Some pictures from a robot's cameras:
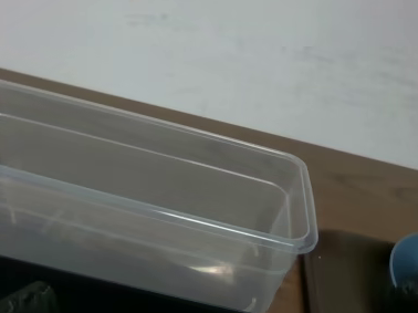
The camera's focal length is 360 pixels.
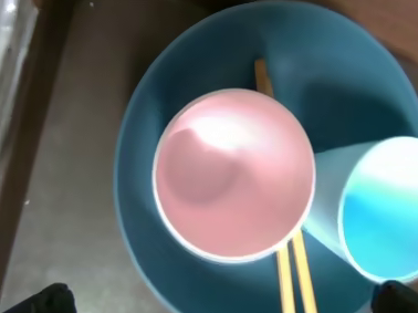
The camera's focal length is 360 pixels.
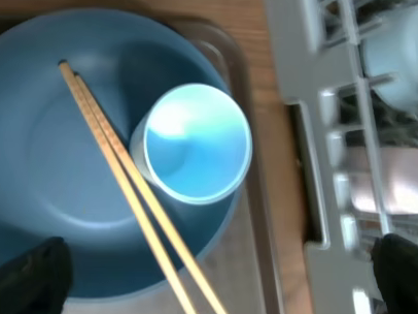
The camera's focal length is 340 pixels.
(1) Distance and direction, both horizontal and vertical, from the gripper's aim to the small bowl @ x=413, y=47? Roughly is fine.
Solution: Roughly 0.19 m right and 0.01 m up.
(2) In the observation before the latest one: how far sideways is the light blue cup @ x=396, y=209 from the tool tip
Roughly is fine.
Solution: Should be 0.11 m right.
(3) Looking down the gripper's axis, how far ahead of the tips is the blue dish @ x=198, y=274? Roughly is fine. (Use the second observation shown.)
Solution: I'd say 0.11 m.
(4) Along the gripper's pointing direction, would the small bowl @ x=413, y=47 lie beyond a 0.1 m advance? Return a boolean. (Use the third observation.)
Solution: True
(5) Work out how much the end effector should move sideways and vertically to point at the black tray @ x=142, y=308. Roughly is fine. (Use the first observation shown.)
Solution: Approximately 0.05 m left and 0.12 m down.
